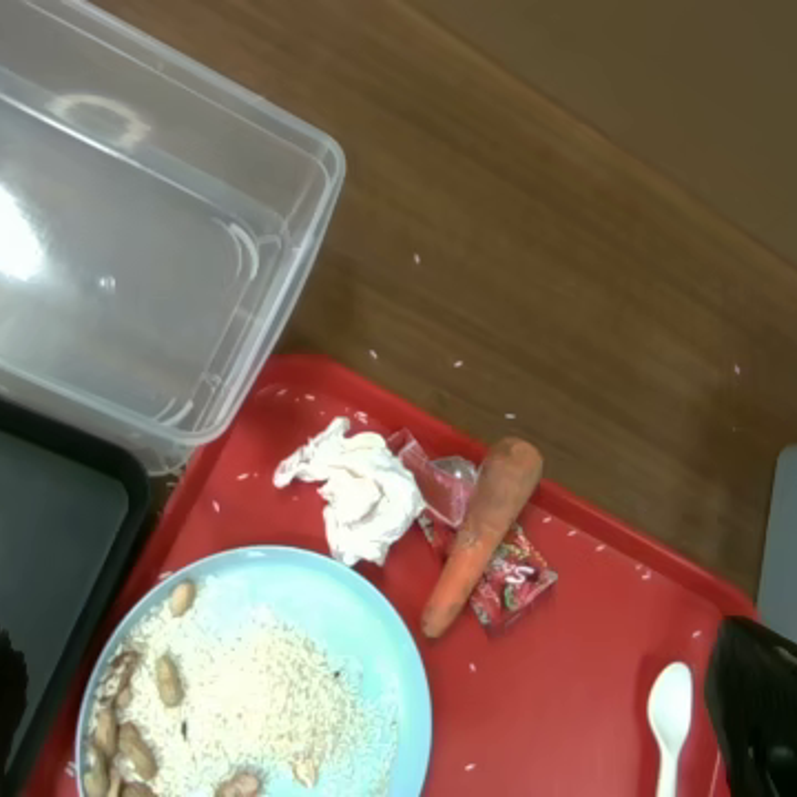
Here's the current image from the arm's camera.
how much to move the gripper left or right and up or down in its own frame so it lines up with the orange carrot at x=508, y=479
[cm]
The in-plane displacement from the gripper axis to the orange carrot at x=508, y=479 amounts to 8.5 cm right and 15.9 cm down.
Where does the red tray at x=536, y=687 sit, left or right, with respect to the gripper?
The answer is right.
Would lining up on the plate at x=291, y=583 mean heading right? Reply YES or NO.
NO.
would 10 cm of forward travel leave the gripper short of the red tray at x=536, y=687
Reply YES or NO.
YES.
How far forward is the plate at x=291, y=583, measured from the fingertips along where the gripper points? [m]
About 0.249 m along the axis.
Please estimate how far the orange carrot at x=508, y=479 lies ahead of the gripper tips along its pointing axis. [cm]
Something like 29.5 cm.
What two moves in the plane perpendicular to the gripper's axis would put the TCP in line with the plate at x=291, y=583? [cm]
The in-plane displacement from the gripper axis to the plate at x=291, y=583 amounts to 4.2 cm left and 20.0 cm down.
